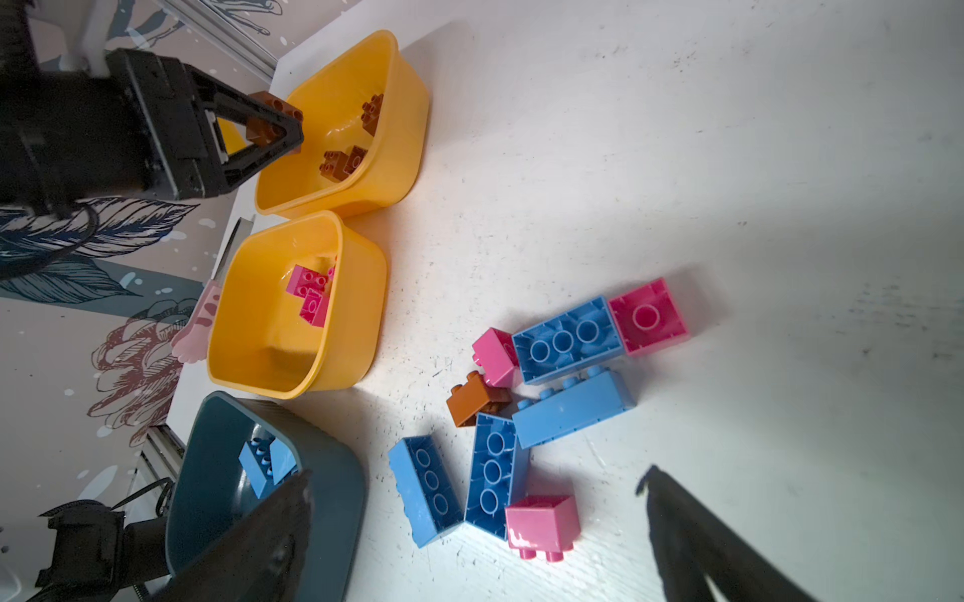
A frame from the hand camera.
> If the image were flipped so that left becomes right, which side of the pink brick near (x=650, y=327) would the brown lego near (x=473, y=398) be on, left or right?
right
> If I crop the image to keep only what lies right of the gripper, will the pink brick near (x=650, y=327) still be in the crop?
yes
